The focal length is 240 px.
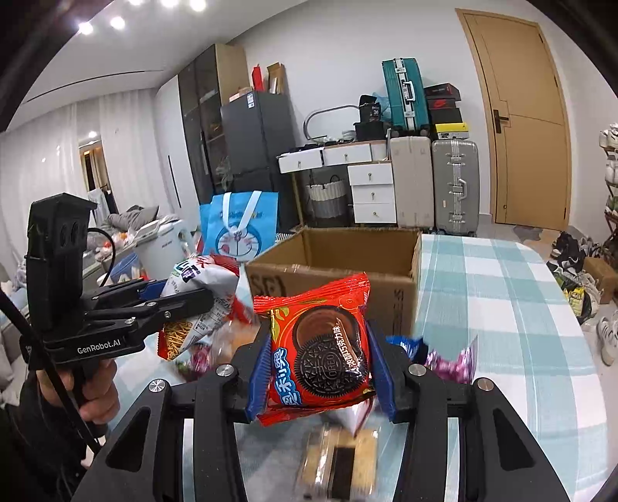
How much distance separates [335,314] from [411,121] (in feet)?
5.857

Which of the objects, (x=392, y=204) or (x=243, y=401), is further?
(x=392, y=204)

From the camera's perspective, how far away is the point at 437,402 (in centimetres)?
5.8

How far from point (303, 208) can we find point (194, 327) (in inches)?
88.27

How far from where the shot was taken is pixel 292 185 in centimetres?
220.6

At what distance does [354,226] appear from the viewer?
6.807ft

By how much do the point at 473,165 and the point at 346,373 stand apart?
1737 mm

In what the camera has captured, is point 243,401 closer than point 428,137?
Yes

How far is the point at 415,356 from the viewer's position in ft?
0.583

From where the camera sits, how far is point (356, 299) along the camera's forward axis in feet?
0.382

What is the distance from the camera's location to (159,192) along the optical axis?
111.83 inches

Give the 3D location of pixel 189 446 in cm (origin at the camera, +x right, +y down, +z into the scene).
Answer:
(-13.4, 18.4, 16.3)

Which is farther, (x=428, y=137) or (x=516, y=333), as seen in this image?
(x=428, y=137)

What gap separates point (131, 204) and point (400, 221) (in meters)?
3.430

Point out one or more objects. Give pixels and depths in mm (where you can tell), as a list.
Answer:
- purple packet (458, 370): 155 mm
- checked tablecloth (502, 309): 268 mm
- clear-wrapped biscuit pack (336, 463)
- red Oreo packet (319, 348): 97 mm

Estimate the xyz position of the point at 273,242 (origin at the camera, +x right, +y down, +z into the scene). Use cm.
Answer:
(-14.2, -7.7, 71.2)

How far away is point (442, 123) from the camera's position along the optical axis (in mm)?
1339

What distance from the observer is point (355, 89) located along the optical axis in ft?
5.716
